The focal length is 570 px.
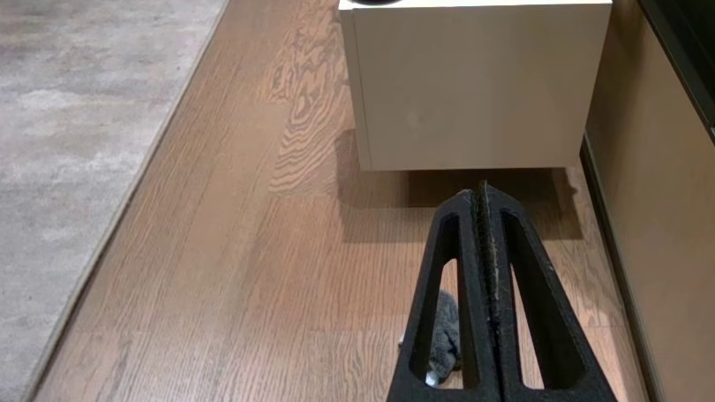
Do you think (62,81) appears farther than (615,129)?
Yes

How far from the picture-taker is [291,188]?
1153 millimetres

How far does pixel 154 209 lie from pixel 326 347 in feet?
1.56

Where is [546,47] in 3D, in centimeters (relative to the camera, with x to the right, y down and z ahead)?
(27.7, -22.6, 81.8)

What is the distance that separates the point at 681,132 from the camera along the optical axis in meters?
0.67

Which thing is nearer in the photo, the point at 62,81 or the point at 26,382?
the point at 26,382

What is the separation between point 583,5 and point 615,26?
0.17 m

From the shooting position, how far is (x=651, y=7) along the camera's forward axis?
2.436 ft

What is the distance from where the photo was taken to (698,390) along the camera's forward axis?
612 millimetres

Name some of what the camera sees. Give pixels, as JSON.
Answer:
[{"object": "cloth", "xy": [445, 341]}]

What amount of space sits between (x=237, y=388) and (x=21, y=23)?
1.39m

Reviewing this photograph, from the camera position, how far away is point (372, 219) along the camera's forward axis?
3.514ft

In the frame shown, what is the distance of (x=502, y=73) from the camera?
85.2cm

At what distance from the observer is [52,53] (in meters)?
1.60

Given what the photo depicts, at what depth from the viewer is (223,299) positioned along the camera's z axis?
3.205 feet

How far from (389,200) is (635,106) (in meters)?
0.48

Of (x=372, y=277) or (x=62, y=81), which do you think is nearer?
(x=372, y=277)

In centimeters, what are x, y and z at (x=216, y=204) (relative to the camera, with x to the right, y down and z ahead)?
(-26.8, 0.7, 114.3)
